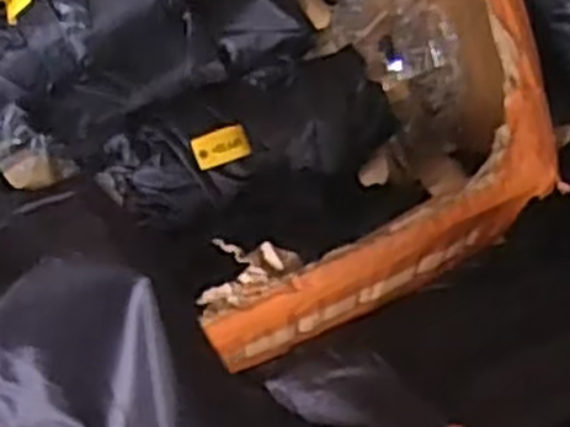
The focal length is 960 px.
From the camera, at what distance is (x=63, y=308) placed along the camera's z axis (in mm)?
223

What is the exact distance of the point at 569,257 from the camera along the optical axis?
465 millimetres

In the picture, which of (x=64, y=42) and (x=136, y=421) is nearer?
(x=136, y=421)

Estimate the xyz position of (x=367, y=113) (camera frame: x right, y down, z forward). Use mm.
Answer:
(44, -54, 520)

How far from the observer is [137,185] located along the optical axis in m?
0.49

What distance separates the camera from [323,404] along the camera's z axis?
0.43 meters

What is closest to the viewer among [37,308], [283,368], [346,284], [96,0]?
[37,308]

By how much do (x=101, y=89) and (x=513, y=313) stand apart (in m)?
0.26

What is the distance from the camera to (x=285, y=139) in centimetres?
50.3

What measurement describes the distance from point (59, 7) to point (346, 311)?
0.22 metres

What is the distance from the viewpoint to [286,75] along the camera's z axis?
1.712 ft

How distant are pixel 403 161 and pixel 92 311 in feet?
1.15

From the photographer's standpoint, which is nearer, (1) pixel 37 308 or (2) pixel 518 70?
(1) pixel 37 308

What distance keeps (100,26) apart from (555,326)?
275 millimetres

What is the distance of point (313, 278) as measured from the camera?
0.38 m

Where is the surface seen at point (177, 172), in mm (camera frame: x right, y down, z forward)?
(-55, -21, 489)

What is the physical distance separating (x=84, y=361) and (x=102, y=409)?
0.01 m

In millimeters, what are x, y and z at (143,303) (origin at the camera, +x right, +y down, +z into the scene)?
(-34, 22, 231)

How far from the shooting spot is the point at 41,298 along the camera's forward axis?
219mm

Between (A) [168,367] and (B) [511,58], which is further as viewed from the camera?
(B) [511,58]

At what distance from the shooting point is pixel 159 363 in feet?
0.76

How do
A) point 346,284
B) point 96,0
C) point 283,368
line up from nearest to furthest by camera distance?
point 346,284 → point 283,368 → point 96,0

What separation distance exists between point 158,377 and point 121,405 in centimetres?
1.4
